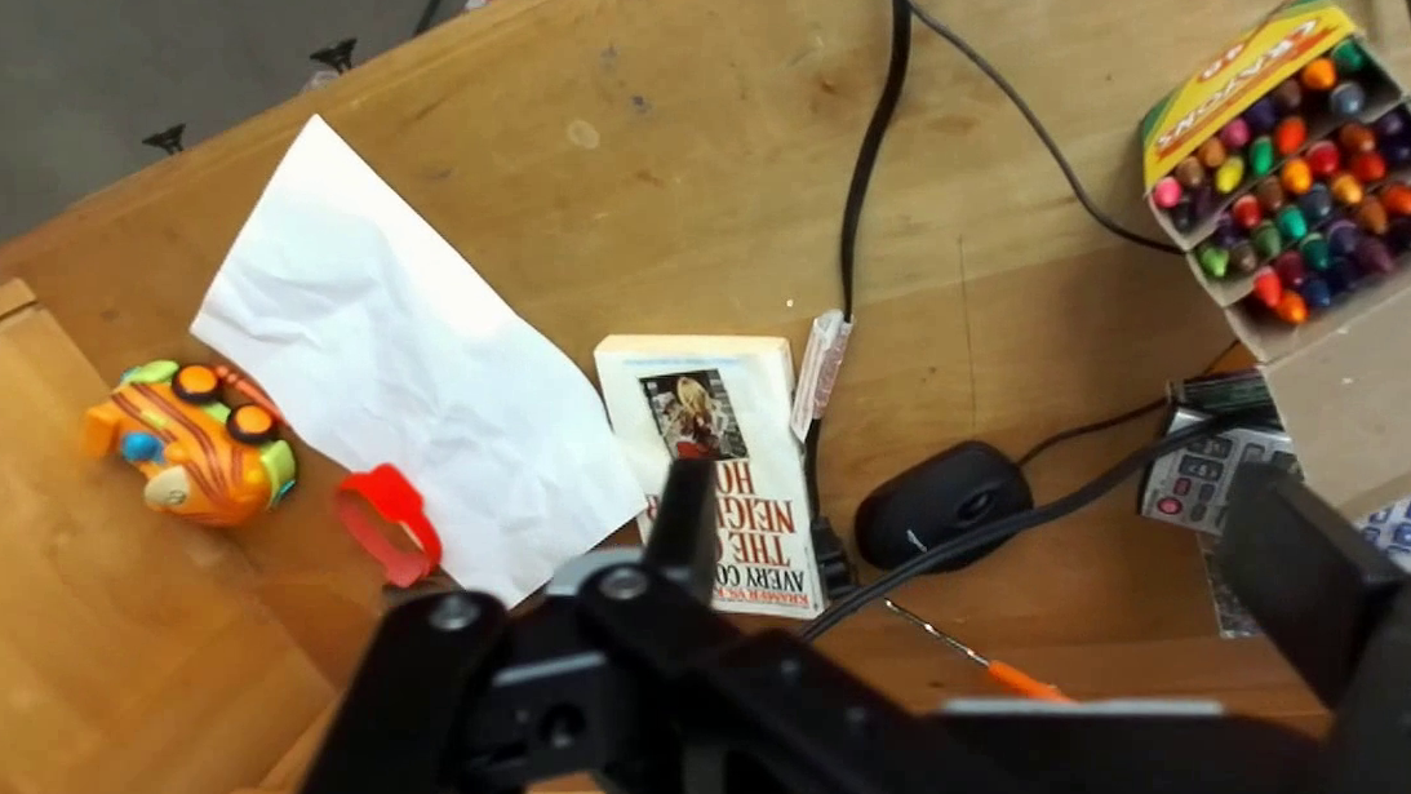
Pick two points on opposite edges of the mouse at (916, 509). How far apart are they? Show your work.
True size ≈ 9.5 cm
Edges: (855, 536), (1016, 466)
Apparent size = √((1016 - 855)² + (536 - 466)²) = 176 px
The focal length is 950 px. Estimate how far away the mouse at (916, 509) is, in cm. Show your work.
Depth = focal length · true size / apparent size = 950 · 9.5 / 176 = 51.3 cm
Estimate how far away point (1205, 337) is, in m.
0.424
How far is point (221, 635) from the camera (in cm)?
71.8
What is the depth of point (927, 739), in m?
0.082
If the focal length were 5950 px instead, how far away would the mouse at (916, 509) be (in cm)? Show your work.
Depth = focal length · true size / apparent size = 5950 · 9.5 / 176 = 321.2 cm
